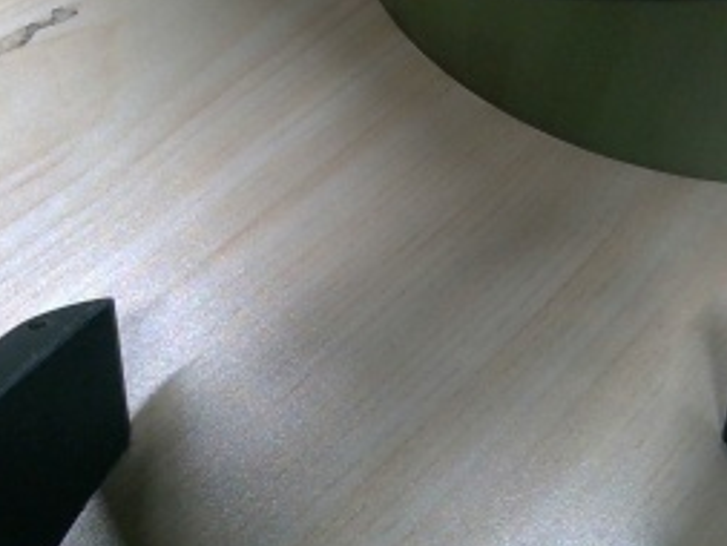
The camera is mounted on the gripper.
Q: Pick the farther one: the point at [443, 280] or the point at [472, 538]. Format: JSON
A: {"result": "point at [443, 280]"}
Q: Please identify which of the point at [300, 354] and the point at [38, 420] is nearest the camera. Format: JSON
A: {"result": "point at [38, 420]"}
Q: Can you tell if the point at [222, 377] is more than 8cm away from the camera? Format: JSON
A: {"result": true}
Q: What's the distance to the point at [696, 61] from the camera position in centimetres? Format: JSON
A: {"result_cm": 10.1}
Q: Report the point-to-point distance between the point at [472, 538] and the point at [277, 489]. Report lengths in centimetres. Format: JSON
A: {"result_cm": 3.1}
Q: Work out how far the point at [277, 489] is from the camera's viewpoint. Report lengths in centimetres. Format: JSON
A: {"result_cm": 9.8}
